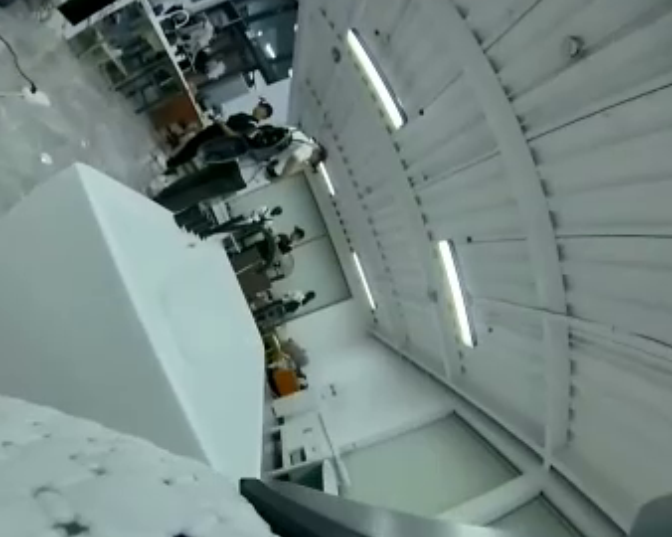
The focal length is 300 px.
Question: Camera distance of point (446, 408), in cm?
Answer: 420.6cm

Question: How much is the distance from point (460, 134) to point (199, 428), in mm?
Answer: 3402mm

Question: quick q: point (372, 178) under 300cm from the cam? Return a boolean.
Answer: false

